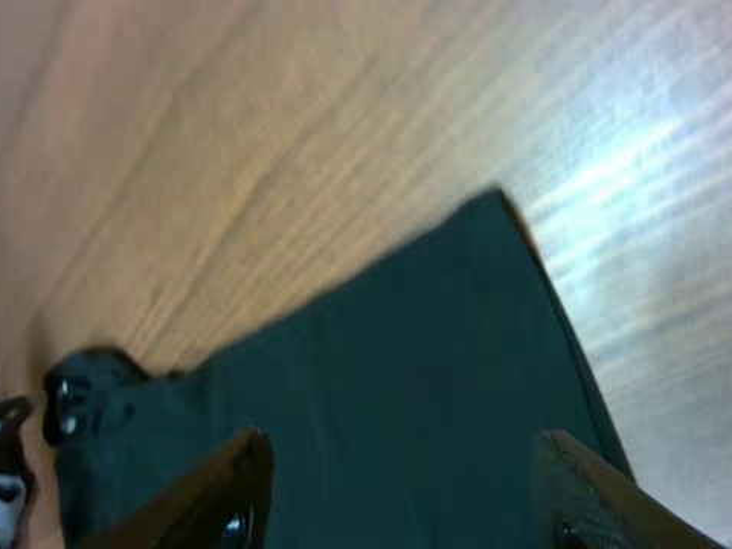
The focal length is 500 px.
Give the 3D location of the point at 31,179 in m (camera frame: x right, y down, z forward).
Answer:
(-0.340, -0.097, 0.524)

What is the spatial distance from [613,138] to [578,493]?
7.01 inches

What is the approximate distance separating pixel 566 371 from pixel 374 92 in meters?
0.177

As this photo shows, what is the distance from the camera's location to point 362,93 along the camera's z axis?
276 millimetres

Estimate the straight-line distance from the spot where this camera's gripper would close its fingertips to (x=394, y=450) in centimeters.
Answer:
21.2

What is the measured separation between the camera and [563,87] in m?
0.214

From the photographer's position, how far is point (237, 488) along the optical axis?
0.079 m

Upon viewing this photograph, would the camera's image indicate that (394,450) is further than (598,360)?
Yes

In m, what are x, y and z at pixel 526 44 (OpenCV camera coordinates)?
(0.074, -0.105, 0.220)

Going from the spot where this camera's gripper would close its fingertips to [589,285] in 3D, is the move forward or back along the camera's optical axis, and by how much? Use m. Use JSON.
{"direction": "forward", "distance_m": 0.123}

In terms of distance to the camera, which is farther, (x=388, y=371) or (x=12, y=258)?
(x=12, y=258)

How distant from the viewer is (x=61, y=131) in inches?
18.68

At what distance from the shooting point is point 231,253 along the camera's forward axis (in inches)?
14.13

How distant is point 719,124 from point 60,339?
1.933 ft

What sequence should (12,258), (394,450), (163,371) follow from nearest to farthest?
1. (394,450)
2. (163,371)
3. (12,258)

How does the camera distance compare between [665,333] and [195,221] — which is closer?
[665,333]

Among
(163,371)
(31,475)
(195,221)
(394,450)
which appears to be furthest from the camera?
(31,475)

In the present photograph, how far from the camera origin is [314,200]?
306 millimetres

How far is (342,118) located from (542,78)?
115 mm

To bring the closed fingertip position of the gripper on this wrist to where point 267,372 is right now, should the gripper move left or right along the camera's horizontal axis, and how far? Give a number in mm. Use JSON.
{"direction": "left", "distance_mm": 74}

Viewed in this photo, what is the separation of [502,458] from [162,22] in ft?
1.230

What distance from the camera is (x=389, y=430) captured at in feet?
0.966

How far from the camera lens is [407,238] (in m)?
0.271

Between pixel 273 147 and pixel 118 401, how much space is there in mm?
274

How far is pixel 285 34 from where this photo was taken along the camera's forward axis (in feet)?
0.992

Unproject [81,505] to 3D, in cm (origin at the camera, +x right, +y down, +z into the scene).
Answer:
(-29.0, 23.6, 52.4)

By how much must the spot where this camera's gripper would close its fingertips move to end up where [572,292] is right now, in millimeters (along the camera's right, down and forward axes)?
(89, -26, 128)
